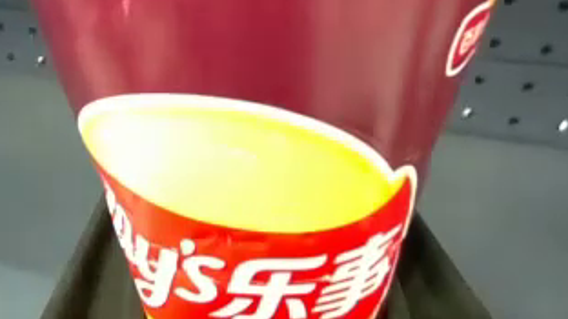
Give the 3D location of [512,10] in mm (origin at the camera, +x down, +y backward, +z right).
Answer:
(-72, -316, 110)

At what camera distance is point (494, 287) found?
29.2cm

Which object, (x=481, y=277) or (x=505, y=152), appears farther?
(x=505, y=152)

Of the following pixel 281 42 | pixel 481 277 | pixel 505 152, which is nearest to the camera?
pixel 281 42

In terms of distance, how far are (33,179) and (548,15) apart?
28.0 centimetres

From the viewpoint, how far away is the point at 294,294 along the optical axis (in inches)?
2.69

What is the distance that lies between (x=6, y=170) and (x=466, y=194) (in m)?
0.26

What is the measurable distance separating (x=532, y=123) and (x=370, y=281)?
30.8cm

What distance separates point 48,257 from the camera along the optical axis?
284 millimetres

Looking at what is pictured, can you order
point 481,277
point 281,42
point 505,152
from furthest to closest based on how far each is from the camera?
point 505,152
point 481,277
point 281,42

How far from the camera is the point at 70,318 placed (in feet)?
0.27

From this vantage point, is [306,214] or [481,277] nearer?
[306,214]

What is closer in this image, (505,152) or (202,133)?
(202,133)

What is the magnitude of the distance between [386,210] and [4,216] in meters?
0.29

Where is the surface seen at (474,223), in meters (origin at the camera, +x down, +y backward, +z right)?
(0.033, -0.320, 0.095)

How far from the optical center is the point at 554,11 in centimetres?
31.3

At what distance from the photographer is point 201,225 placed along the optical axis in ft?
0.20

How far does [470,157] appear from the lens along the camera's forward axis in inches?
14.01

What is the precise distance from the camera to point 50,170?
1.090 feet

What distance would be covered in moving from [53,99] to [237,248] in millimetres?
358

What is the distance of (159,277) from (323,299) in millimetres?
19

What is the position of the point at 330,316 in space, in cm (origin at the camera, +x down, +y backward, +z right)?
(1.9, -7.3, 0.6)

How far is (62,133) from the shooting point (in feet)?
1.17
